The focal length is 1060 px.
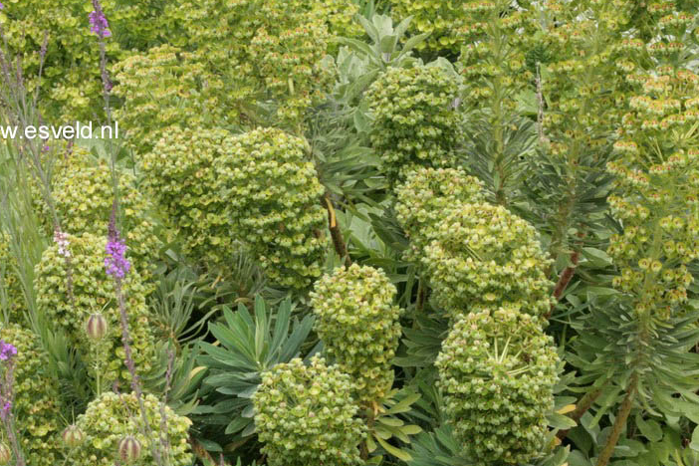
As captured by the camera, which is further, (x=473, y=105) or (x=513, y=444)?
(x=473, y=105)

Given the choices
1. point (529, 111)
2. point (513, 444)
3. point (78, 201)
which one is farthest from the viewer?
point (529, 111)

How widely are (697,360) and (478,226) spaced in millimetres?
696

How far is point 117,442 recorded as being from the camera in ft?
7.07

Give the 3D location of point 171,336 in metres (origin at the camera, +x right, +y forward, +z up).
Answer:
(-0.47, 2.80, -0.27)

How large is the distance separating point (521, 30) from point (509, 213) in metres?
0.56

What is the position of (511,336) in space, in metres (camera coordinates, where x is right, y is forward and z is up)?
(0.35, 2.34, -0.22)

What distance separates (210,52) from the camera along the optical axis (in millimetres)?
3334

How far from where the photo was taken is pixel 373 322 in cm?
249

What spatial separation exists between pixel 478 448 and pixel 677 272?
2.00 feet

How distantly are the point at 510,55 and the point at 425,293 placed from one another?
740 mm

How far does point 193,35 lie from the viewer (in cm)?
340

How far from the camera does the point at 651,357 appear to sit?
8.62ft

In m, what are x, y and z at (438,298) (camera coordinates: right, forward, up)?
(0.21, 2.57, -0.15)

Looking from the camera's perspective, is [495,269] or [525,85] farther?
[525,85]

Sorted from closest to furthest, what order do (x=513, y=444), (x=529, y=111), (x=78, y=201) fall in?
(x=513, y=444) < (x=78, y=201) < (x=529, y=111)

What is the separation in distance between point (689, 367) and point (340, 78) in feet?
5.30

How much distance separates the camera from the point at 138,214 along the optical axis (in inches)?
112

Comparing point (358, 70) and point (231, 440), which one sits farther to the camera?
point (358, 70)

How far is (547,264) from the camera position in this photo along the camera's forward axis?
99.5 inches

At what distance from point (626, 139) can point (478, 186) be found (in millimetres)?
470

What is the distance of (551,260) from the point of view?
8.67ft

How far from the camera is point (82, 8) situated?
4171 millimetres
